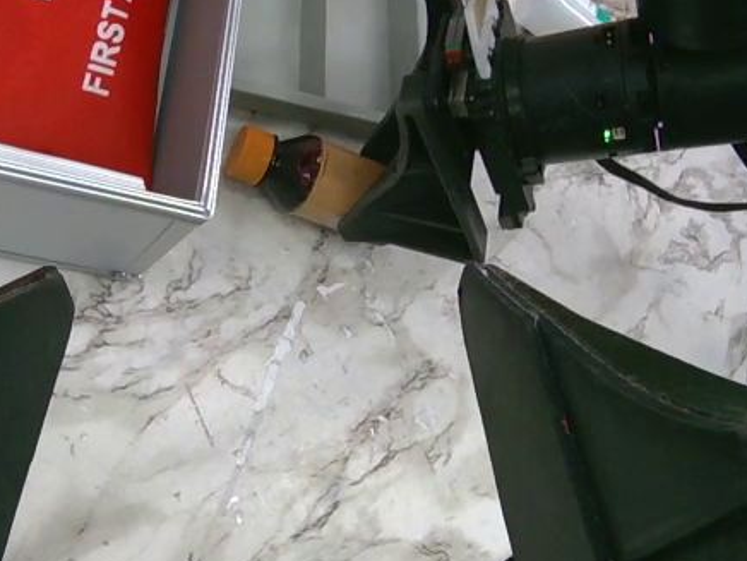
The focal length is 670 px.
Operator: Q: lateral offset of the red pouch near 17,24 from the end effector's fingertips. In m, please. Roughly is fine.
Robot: 0.12m left, approximately.
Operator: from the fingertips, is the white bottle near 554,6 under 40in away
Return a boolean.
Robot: True
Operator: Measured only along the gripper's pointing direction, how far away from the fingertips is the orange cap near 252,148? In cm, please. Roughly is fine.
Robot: It's 16cm.
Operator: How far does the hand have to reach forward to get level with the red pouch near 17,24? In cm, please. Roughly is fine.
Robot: Roughly 18cm.
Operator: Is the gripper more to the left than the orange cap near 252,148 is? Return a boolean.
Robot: False
